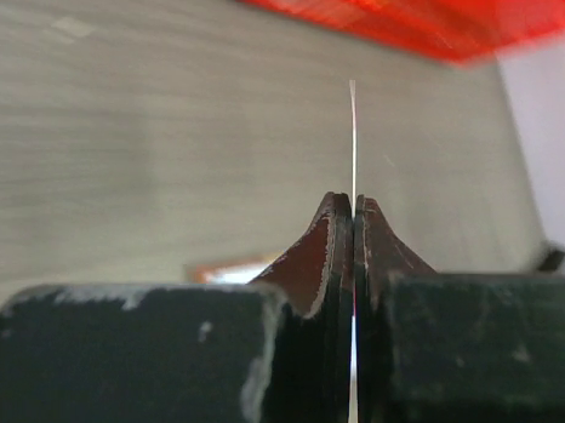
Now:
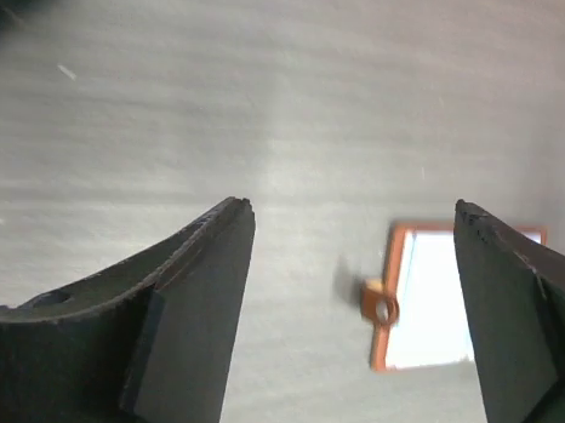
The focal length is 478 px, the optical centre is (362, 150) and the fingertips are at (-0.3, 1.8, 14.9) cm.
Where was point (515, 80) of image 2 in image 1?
[278, 116]
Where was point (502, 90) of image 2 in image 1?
[267, 126]
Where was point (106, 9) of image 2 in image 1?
out of view
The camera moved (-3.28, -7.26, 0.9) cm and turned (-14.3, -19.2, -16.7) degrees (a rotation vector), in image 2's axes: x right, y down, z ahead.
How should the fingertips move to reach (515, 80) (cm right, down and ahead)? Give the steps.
Same point in image 1: (278, 116)
Lens distortion: small
With the camera's turn undone = (278, 116) rotated by (14.3, 19.2, 16.7) degrees = (471, -9)
Disparity in y = -9 - 80 = -89 px
Pixels from centre = -9 - 150 = -159 px
Depth = (focal length * move down - pixels from centre * move ahead) / disparity = (478 * (-7.26) - (-159) * 0.9) / (-89) = (-3470.28 - (-143.1)) / (-89) = -3327.18 / (-89) = 37.4 cm
Right of the camera = (x - centre x) * depth / focal length = (515 - 362) * 37.4 / 478 = 12.0 cm
Down from the camera = (y - centre y) * depth / focal length = (80 - 150) * 37.4 / 478 = -5.5 cm
From the fingertips = (right, down, depth) - fingertips = (12.0, -5.5, 37.4) - (-0.3, 1.8, 14.9) = (12.3, -7.3, 22.5) cm
Is that point where the fingertips would close? no
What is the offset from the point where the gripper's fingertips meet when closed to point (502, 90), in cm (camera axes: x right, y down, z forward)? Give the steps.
Same point in image 1: (267, 126)
Lens distortion: small
With the camera's turn undone = (267, 126) rotated by (14.3, 19.2, 16.7) degrees = (456, -1)
Disparity in y = -1 - 90 = -91 px
Pixels from centre = -1 - 150 = -151 px
Depth = (focal length * move down - pixels from centre * move ahead) / disparity = (478 * (-7.26) - (-151) * 0.9) / (-91) = (-3470.28 - (-135.9)) / (-91) = -3334.38 / (-91) = 36.6 cm
Right of the camera = (x - centre x) * depth / focal length = (502 - 362) * 36.6 / 478 = 10.7 cm
Down from the camera = (y - centre y) * depth / focal length = (90 - 150) * 36.6 / 478 = -4.6 cm
From the fingertips = (right, down, depth) - fingertips = (10.7, -4.6, 36.6) - (-0.3, 1.8, 14.9) = (11.0, -6.4, 21.7) cm
Is that point where the fingertips would close? no
